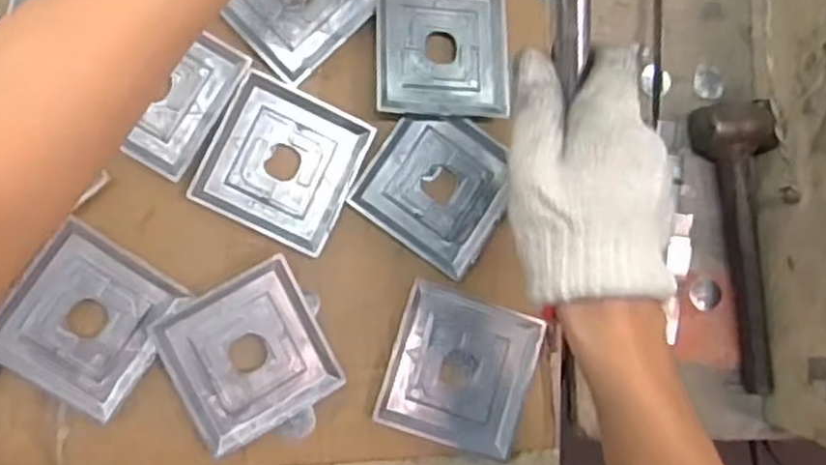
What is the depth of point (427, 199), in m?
0.47
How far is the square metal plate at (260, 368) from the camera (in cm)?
44.7
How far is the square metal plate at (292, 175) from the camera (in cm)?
46.5
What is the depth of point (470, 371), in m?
0.46
